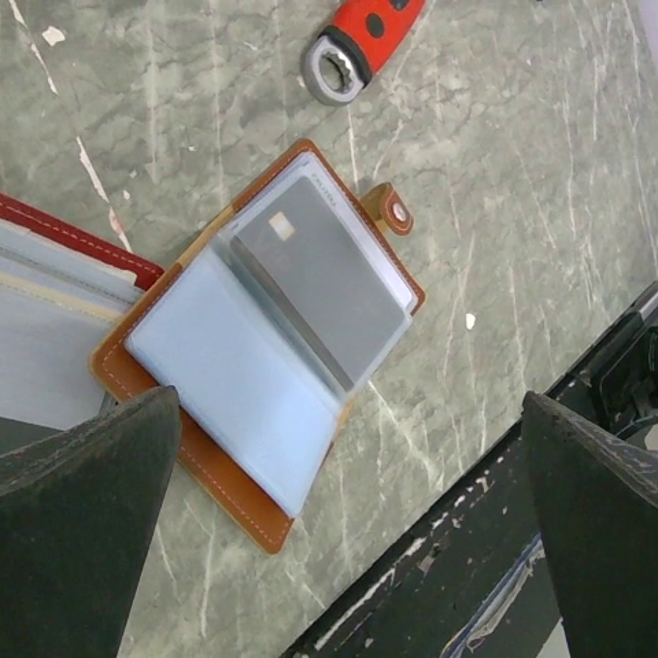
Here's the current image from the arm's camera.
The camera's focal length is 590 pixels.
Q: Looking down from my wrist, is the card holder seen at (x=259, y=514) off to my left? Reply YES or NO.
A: YES.
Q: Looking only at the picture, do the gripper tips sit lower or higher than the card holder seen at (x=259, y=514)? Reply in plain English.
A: The gripper tips are higher in the picture.
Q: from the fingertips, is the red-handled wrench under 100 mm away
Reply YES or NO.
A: NO.
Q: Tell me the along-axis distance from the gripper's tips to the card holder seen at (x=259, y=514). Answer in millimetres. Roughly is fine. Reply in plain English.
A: 6 mm forward.
